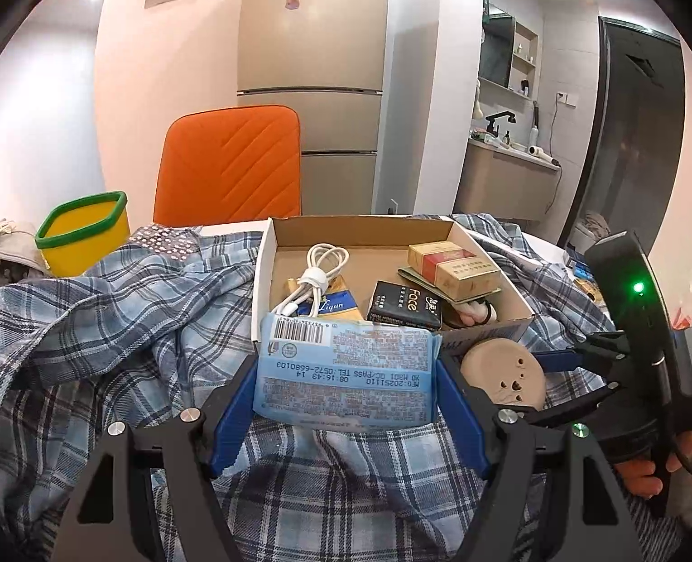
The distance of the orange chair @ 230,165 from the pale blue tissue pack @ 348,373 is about five hundred sixty millimetres.
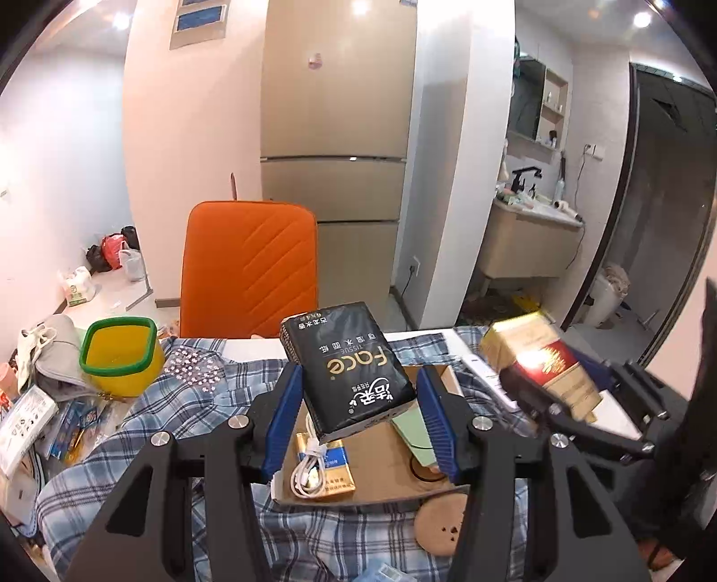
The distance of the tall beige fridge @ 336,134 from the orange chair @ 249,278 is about five hundred seventy-four millimetres.
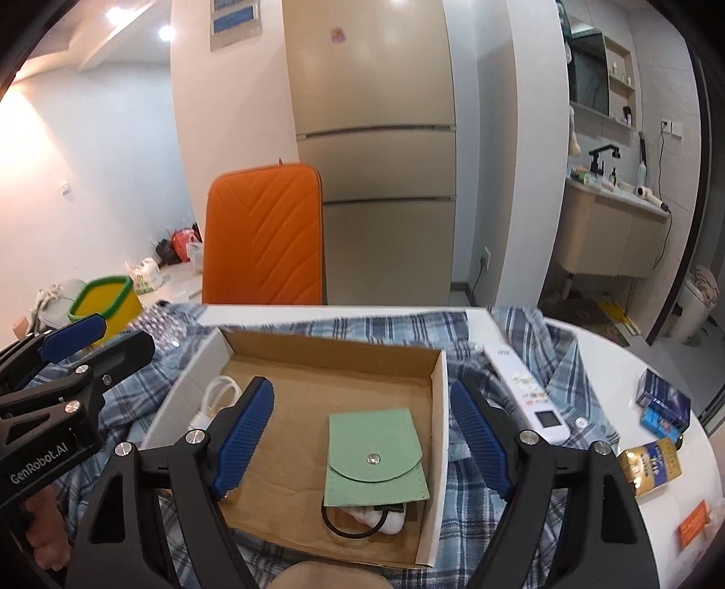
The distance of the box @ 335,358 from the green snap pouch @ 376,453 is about one hundred nine millimetres.
